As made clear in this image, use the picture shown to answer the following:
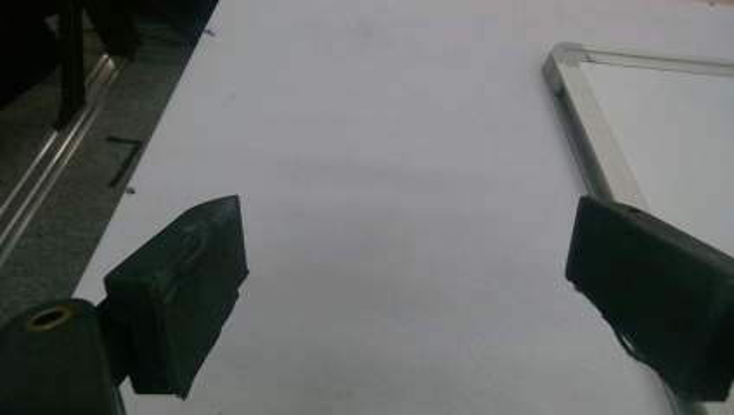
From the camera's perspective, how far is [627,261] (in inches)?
2.97

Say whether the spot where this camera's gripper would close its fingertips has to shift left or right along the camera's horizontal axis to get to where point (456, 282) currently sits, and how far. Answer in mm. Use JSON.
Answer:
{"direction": "right", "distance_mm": 27}

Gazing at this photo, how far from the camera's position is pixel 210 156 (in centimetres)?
18.1

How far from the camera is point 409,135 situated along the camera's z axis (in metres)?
0.202

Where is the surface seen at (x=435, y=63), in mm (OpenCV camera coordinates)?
(44, -94, 243)

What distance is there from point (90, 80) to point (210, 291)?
1354 millimetres

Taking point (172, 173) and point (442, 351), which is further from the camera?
point (172, 173)

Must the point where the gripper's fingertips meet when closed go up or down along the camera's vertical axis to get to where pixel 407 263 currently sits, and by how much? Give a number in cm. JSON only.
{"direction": "down", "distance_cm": 2.2}

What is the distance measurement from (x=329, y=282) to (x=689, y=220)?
0.175m

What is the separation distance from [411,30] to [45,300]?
3.037 feet

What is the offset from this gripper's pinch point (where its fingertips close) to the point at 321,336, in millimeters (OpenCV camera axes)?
(-27, 45, 27)

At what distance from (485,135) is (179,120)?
6.42 inches

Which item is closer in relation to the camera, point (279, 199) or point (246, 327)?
point (246, 327)

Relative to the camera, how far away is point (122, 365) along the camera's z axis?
0.062 meters

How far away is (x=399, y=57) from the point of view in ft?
0.795

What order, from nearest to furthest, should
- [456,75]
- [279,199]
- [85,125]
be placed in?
[279,199] → [456,75] → [85,125]

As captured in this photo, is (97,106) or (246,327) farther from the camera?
(97,106)

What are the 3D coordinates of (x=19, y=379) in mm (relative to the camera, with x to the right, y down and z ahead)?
(-46, 23, 49)

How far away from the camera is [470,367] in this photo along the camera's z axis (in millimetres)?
138

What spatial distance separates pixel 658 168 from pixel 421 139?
12.6 cm

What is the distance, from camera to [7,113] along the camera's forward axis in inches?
40.95

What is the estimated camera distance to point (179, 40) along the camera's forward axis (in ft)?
4.293

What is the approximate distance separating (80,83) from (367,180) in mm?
1203

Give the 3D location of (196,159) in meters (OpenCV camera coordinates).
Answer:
(-0.081, -0.023, 0.179)

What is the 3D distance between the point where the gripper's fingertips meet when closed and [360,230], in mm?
56

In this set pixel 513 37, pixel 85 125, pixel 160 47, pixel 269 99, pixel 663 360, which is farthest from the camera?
pixel 160 47

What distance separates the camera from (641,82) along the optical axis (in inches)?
9.33
